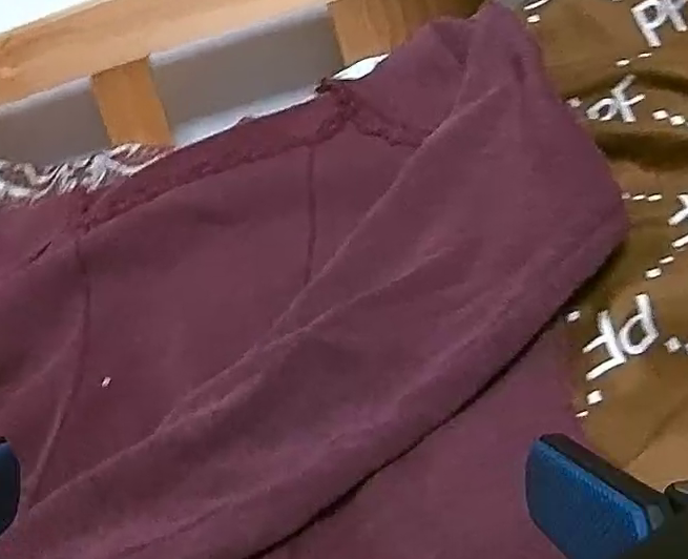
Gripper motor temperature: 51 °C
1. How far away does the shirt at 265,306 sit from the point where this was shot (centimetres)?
about 36.8 cm
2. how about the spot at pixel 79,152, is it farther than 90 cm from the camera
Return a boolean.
false
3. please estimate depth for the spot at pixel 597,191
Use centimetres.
about 31.8 cm
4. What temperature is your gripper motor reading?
51 °C
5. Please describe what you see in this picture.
A maroon long-sleeved garment lies beside brown fabric with white letters, with wooden slats behind it and blue-padded gripper fingers at the lower edges.
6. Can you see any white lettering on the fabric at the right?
Yes, there are white letters on the brown fabric at the right.
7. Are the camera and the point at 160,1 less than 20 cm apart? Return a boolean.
false
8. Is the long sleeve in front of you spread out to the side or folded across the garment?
Folded across the garment
